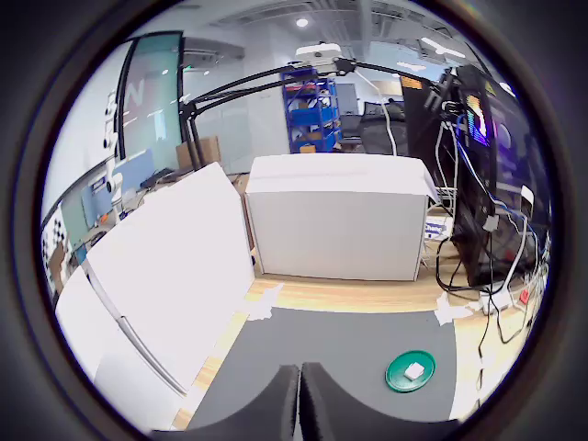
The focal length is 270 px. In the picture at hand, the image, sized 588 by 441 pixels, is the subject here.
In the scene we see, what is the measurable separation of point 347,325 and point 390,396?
182 mm

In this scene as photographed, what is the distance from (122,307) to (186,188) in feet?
0.720

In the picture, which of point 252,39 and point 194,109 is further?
point 252,39

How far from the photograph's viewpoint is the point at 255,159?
524mm

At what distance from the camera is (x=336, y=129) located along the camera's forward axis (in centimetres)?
442.8

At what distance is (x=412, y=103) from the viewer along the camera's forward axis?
51.8 centimetres

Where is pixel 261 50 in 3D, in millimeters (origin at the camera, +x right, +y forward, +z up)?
(-628, 3386, 3149)

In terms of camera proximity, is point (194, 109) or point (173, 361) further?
point (194, 109)

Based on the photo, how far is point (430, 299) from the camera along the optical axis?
42.1 cm

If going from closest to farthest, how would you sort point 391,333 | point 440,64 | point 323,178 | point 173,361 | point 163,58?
point 173,361
point 391,333
point 323,178
point 163,58
point 440,64

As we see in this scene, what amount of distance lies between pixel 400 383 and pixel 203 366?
1.048ft

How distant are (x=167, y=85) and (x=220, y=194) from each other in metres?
2.683

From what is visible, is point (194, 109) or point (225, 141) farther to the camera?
point (225, 141)

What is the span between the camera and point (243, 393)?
11.67 inches

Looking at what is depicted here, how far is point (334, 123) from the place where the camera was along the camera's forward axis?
441.5cm

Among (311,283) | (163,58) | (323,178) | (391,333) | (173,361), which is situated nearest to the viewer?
(173,361)

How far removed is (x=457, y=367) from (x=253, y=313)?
41.7 centimetres

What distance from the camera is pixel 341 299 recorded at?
1.568ft

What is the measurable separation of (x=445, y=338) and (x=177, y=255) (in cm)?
44.6

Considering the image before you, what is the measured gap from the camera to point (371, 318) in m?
0.419

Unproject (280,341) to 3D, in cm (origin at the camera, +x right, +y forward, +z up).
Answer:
(-2.7, 40.0, -19.1)

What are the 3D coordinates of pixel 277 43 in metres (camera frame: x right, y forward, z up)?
(-0.348, 3.434, 3.415)

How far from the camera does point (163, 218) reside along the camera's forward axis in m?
0.306
